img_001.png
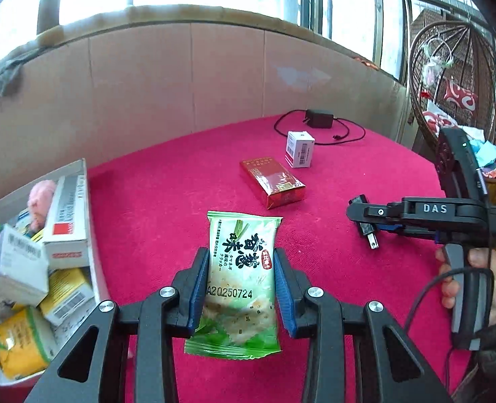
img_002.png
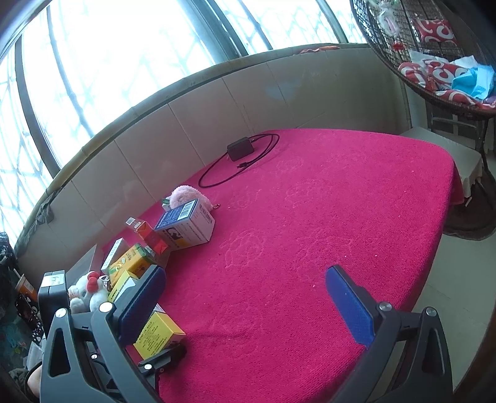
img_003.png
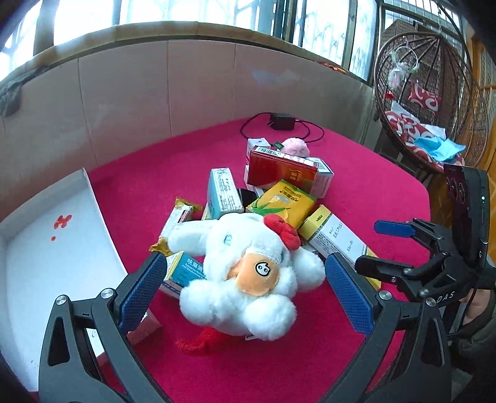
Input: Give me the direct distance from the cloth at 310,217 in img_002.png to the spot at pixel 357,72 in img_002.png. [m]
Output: 1.193 m
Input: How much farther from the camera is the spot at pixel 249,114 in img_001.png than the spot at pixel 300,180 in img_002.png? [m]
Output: 0.201 m
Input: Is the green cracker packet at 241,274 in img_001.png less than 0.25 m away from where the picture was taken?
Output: yes
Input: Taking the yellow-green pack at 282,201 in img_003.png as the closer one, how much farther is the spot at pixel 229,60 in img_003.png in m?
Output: 0.209 m
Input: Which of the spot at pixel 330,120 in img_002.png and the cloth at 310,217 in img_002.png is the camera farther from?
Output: the spot at pixel 330,120 in img_002.png
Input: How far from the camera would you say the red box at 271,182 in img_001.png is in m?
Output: 0.240 m
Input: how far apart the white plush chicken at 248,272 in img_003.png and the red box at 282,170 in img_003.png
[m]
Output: 0.163 m
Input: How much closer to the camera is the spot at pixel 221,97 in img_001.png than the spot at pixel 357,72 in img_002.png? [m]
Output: 0.367 m
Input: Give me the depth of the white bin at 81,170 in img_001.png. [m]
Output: 0.246 m
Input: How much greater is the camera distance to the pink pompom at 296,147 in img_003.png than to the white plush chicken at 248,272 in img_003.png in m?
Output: 0.200 m
